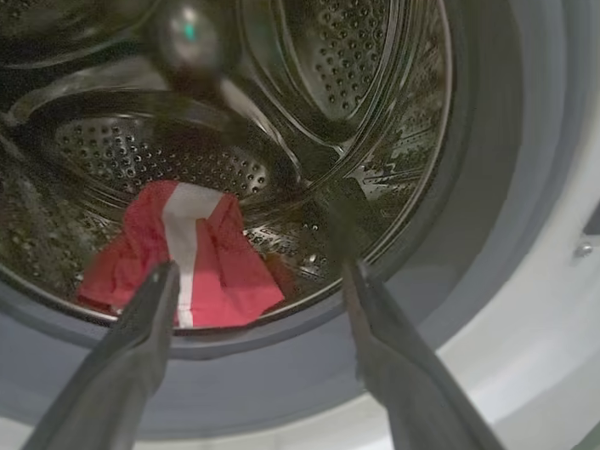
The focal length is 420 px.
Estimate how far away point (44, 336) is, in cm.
26.8
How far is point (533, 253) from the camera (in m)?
0.213
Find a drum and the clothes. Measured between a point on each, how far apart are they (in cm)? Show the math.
Drum: pixel (325, 56), depth ≈ 50.4 cm
Clothes: pixel (223, 267), depth ≈ 32.5 cm
Gap in the image plane ≈ 25.6 cm
Depth gap = 50.4 - 32.5 = 17.9 cm
Total distance = √(gap in the image plane² + depth gap²) = √(25.6² + 17.9²) = 31.2 cm
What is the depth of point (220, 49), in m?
0.470
